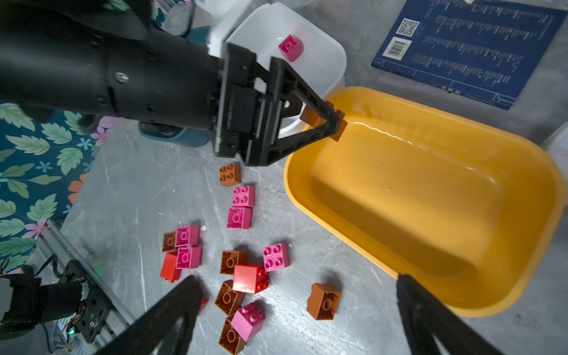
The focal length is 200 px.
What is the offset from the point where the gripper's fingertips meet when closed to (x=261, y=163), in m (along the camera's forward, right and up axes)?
(0.051, -0.026, 0.058)

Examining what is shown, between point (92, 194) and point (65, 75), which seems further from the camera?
point (92, 194)

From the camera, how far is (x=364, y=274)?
0.256 metres

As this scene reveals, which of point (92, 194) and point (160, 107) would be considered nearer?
point (160, 107)

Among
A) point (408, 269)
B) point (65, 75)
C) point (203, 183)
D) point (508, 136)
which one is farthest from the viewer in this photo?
point (203, 183)

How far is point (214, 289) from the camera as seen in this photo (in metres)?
0.330

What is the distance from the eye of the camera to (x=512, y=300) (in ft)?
0.520

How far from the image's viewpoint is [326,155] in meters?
0.312

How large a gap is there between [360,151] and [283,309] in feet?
0.783

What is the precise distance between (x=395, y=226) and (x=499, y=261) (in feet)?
0.312

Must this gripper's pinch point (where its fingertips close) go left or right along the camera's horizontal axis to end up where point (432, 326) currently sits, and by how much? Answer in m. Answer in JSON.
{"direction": "right", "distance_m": 0.045}

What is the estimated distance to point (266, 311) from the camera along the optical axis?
28.9cm

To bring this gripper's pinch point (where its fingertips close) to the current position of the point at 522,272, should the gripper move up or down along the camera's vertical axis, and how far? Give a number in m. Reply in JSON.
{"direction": "down", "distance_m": 0.025}

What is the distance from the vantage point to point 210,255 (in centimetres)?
35.0

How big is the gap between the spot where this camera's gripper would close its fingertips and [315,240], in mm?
202

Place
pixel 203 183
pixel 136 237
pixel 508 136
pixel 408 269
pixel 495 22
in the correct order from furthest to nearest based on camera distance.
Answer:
1. pixel 136 237
2. pixel 203 183
3. pixel 495 22
4. pixel 408 269
5. pixel 508 136

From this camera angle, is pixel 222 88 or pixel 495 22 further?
pixel 495 22

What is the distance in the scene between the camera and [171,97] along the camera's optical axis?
4.75 inches

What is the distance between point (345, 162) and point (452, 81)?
0.565 ft

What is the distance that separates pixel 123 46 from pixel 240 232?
0.929 feet

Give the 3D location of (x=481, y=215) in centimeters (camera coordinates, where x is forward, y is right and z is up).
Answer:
(22.3, 21.3, -4.5)

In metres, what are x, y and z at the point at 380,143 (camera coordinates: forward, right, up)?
(0.287, 0.129, 0.039)

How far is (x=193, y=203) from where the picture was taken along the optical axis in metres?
0.400

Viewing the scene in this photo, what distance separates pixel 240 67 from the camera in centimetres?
12.5

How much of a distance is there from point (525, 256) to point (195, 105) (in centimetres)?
28.6

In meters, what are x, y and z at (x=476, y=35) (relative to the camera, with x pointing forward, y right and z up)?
(0.269, 0.251, 0.175)

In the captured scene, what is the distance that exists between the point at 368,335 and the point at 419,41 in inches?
15.13
